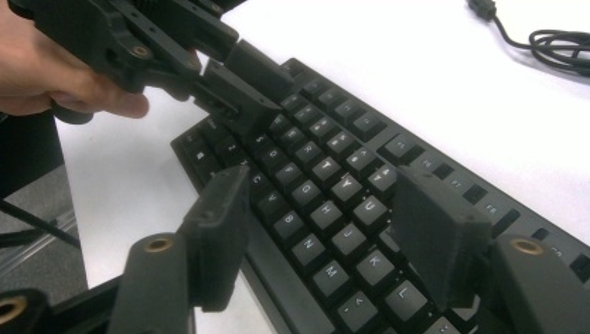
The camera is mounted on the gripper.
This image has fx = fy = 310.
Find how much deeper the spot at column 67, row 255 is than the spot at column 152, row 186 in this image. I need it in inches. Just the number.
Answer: 32.5
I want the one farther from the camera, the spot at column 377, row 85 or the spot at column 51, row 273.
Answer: spot at column 51, row 273
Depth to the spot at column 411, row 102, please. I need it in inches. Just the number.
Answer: 9.0
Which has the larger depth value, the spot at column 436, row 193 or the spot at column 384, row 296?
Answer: spot at column 384, row 296
